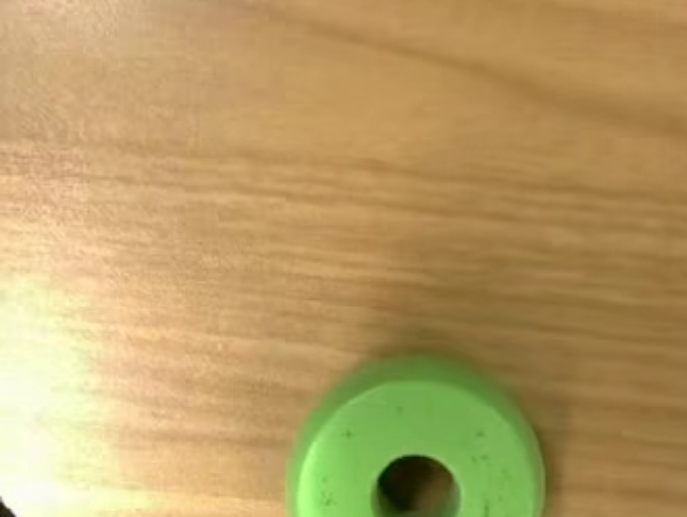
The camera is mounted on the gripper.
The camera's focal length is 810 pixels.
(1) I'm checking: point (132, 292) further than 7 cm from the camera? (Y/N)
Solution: Y
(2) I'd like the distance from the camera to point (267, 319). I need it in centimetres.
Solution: about 18.1 cm
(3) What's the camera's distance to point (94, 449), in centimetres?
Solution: about 18.4 cm
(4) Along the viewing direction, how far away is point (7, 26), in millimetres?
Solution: about 184 mm
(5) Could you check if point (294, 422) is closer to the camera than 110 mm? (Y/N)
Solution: N
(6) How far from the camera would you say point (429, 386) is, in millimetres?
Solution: about 160 mm
